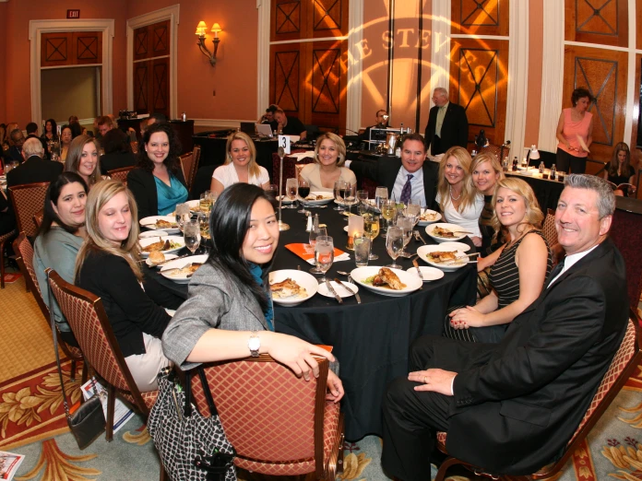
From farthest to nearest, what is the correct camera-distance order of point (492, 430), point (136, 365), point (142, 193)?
1. point (142, 193)
2. point (136, 365)
3. point (492, 430)

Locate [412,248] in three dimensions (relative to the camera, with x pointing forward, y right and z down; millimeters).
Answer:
(3079, 501, 43)

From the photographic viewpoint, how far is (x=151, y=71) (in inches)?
521

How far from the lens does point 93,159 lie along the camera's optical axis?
4312mm

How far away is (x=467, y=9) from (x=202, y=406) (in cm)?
794

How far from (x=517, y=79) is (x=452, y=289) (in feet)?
20.2

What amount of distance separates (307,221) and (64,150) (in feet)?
15.4

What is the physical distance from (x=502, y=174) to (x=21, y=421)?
10.2 feet

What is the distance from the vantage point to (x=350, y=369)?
7.77ft

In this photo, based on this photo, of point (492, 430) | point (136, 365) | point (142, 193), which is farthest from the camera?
point (142, 193)

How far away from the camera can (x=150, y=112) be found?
44.5ft

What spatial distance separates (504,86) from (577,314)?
7.02m

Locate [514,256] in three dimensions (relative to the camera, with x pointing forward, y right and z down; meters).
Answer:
(2.62, 0.90, 0.08)

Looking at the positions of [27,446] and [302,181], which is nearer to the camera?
[27,446]

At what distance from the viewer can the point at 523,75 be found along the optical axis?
7870 millimetres

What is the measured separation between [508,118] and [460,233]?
547 centimetres

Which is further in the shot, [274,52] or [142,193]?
[274,52]

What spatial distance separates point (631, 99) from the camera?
714 cm

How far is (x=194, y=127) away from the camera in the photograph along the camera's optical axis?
40.2ft

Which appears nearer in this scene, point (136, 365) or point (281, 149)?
point (136, 365)

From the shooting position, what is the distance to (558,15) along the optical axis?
24.3 ft

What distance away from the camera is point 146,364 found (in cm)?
232

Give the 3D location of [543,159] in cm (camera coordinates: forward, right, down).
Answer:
(661, 261, -94)
